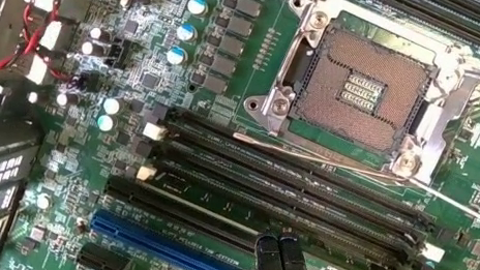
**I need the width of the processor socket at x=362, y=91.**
5.9 cm

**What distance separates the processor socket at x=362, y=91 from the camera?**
20.5 cm

